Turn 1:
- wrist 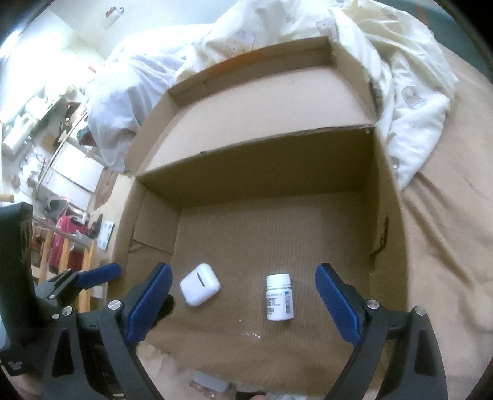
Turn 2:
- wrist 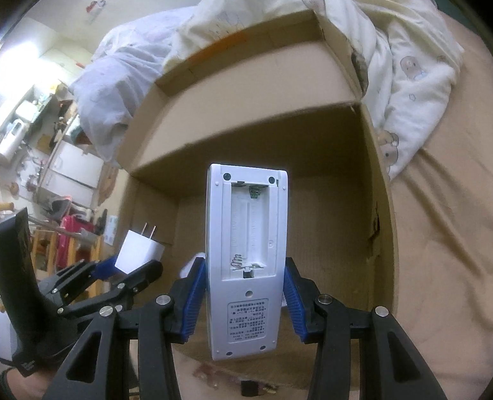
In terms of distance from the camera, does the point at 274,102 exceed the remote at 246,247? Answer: Yes
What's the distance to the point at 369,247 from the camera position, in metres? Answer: 0.159 m
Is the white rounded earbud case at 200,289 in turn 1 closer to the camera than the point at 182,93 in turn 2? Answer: Yes
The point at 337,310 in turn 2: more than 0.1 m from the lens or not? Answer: No
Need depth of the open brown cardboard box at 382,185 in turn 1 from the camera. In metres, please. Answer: 0.116 m
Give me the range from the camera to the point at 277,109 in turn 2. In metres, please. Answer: 0.142 m
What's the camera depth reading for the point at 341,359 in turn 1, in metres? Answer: 0.130 m
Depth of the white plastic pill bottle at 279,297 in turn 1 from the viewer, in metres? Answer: 0.170 m
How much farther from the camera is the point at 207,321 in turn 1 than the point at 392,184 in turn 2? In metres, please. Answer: 0.037 m
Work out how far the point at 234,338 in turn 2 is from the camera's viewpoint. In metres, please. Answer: 0.095 m
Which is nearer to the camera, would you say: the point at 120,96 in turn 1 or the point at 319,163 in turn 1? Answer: The point at 319,163 in turn 1
